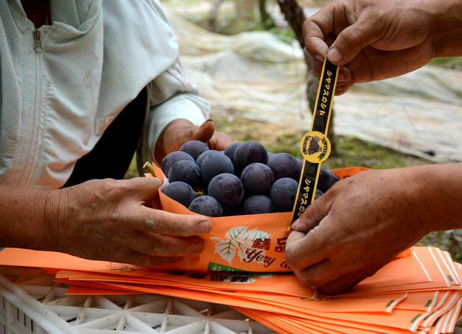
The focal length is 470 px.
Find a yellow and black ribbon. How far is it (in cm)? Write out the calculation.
Location: (315, 141)
Opposite edges: (289, 228), (326, 56)
Size in pixels = sqrt((326 - 289)^2 + (228 - 56)^2) = 176 px
Real size: about 16.7 cm
Distance from the camera = focal length * real size / size in pixels = 470 * 16.7 / 176 = 44.6 cm
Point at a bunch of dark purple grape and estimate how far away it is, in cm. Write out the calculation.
Location: (236, 179)
Opposite edges: (164, 174), (338, 180)
Size in pixels = sqrt((338 - 164)^2 + (180 - 174)^2) = 174 px
Real size: about 17.6 cm
Distance from the camera = focal length * real size / size in pixels = 470 * 17.6 / 174 = 47.5 cm
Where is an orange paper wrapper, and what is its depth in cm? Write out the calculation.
Location: (241, 238)
Opposite edges: (159, 267), (409, 251)
Size in pixels = sqrt((409 - 159)^2 + (267 - 251)^2) = 251 px
Real size: about 23.9 cm
Distance from the camera = focal length * real size / size in pixels = 470 * 23.9 / 251 = 44.8 cm
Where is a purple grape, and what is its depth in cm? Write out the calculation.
Location: (226, 190)
Opposite edges: (214, 177), (239, 203)
Size in pixels = sqrt((239 - 214)^2 + (203 - 177)^2) = 36 px
Real size: about 3.4 cm
Distance from the camera = focal length * real size / size in pixels = 470 * 3.4 / 36 = 44.4 cm
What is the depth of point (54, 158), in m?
0.579
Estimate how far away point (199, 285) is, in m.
0.438
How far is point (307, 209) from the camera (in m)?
0.436
